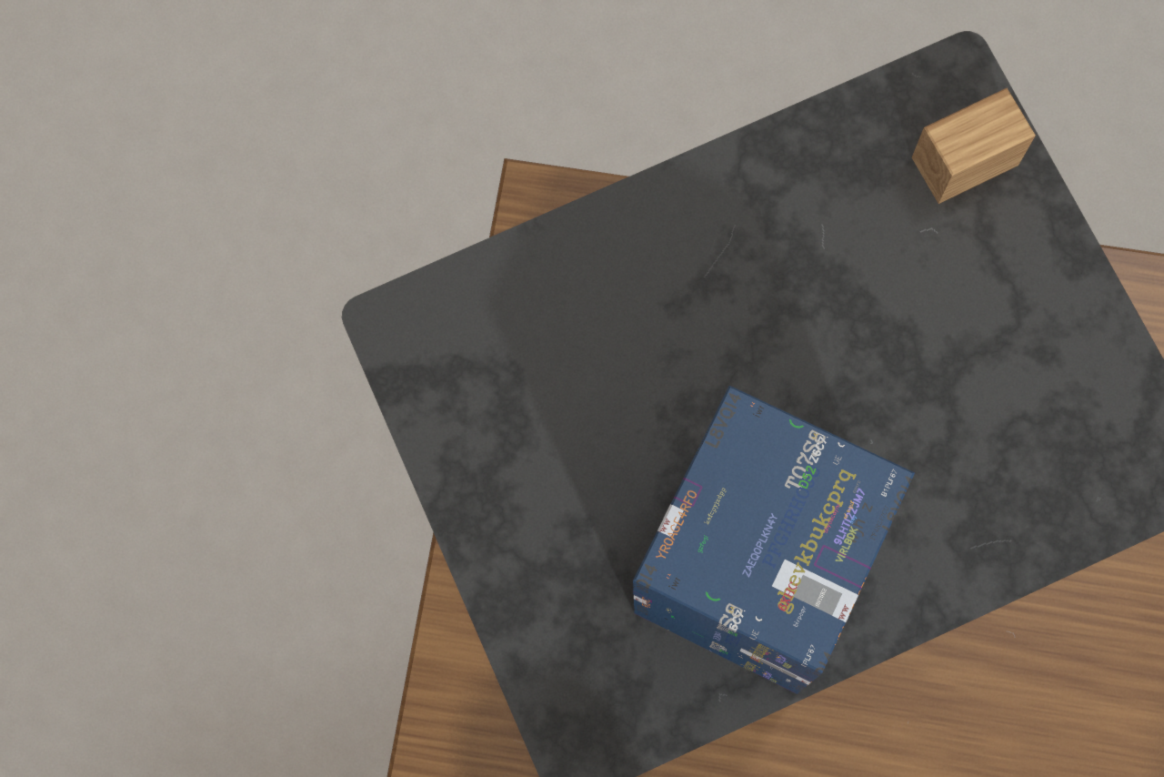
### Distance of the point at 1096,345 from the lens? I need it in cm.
70.9 centimeters

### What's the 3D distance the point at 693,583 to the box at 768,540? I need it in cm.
3.0 centimeters

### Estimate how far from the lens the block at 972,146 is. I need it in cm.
69.5 centimeters

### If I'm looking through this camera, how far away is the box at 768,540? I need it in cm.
59.4 centimeters

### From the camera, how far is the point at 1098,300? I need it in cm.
71.3 centimeters

